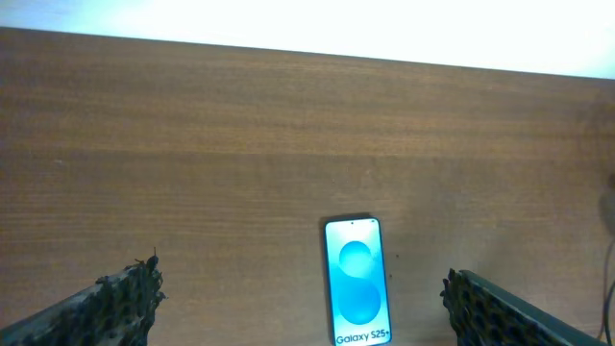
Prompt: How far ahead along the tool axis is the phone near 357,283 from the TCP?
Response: 0.224 m in the pointing direction.

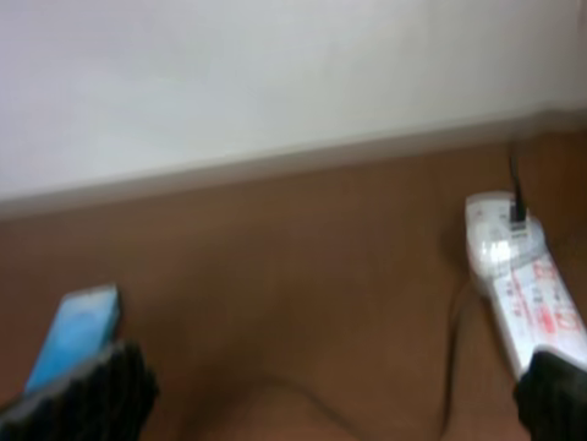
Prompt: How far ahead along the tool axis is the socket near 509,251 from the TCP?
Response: 0.257 m in the pointing direction.

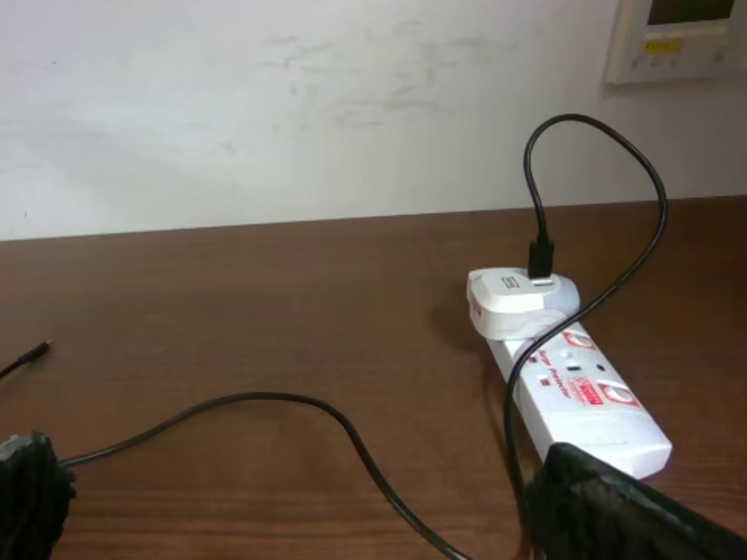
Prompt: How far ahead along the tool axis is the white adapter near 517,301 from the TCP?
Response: 0.237 m in the pointing direction.

